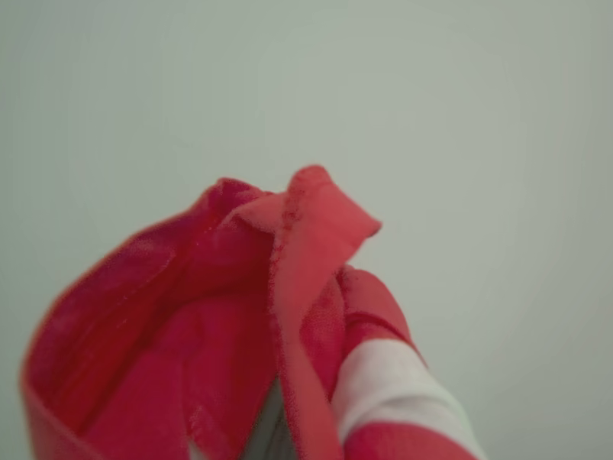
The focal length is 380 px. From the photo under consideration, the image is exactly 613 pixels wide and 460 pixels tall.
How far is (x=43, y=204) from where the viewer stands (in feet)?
1.282

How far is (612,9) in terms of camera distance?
14.02 inches

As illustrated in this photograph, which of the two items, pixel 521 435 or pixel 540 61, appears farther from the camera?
pixel 521 435

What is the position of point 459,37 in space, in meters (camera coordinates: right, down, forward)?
(0.150, -0.189, 0.367)

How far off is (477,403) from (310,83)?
41.7 cm

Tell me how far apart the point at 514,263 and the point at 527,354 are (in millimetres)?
122

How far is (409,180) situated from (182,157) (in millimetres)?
229

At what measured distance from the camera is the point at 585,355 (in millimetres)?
417

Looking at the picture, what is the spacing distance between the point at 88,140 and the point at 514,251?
1.494 ft

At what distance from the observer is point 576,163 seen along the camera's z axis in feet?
1.258

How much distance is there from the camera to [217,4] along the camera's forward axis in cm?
36.6

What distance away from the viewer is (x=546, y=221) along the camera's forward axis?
1.290 feet

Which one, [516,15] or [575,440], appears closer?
[516,15]

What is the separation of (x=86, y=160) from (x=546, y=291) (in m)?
0.514

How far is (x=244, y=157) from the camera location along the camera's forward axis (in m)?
0.386

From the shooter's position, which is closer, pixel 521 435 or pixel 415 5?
pixel 415 5

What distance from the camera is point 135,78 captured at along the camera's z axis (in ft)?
1.231

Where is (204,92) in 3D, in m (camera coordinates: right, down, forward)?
(-0.096, -0.129, 0.377)

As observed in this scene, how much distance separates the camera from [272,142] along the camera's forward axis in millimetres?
383

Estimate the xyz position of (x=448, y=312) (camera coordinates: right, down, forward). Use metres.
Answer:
(0.164, 0.094, 0.409)

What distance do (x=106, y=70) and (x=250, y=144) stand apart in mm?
144
